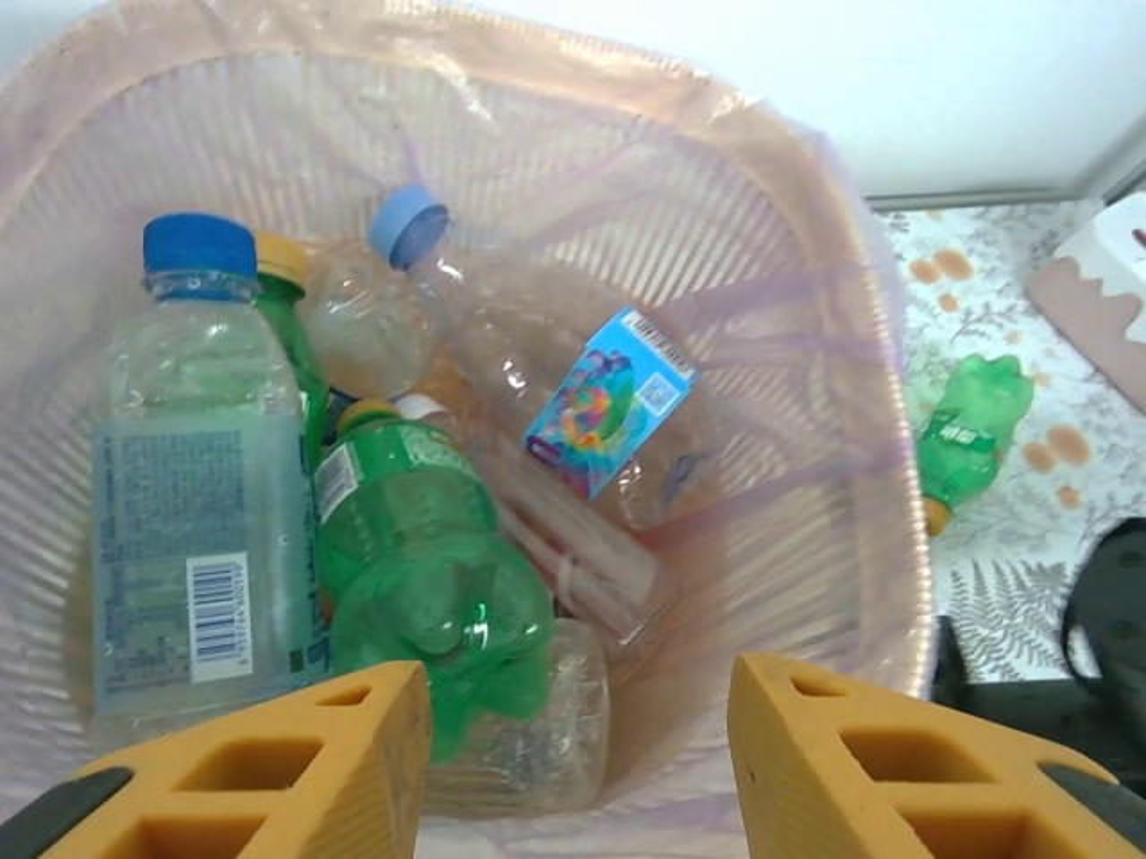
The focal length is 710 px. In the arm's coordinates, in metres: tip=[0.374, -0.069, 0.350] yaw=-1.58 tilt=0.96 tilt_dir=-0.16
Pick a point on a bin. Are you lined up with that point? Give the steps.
Bin: pixel (842, 358)
Going straight down, the gripper lands at: (489, 763)
Offset right in the image ≈ 0.096 m
Offset up in the image ≈ 0.106 m
Image right, in the arm's axes = (cos(yaw), sin(yaw)) = (cos(-1.58), sin(-1.58)) = (-0.009, -1.000)
Image up, in the arm's axes = (-sin(yaw), cos(yaw)) = (1.000, -0.009)
Move = offset right × image right + offset up × image up = 0.096 × (-0.009, -1.000) + 0.106 × (1.000, -0.009) = (0.105, -0.097) m
Goal = tip + move = (0.374, -0.069) + (0.105, -0.097) = (0.479, -0.166) m
Length of the move = √(0.105² + (-0.097)²) = 0.143 m
Lined up (within 0.02 m)? 0.143 ≥ 0.02, so no
